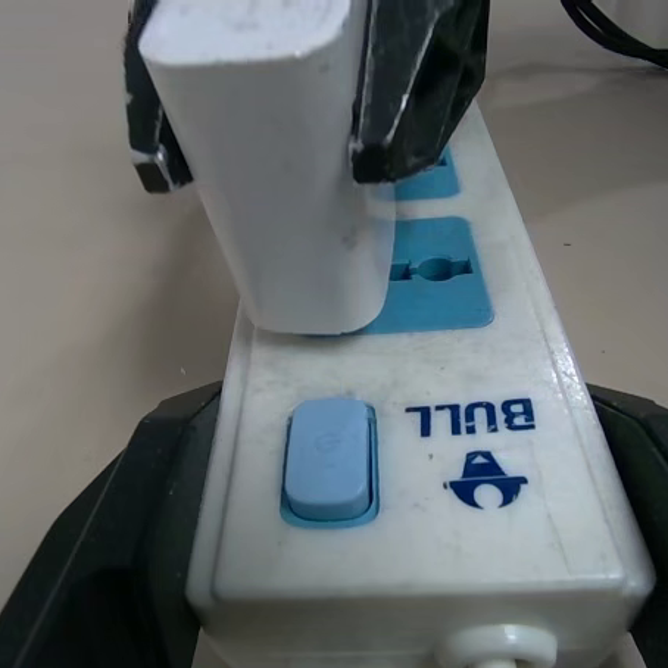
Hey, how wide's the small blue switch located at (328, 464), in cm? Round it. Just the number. 1
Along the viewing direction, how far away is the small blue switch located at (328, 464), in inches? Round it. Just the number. 3
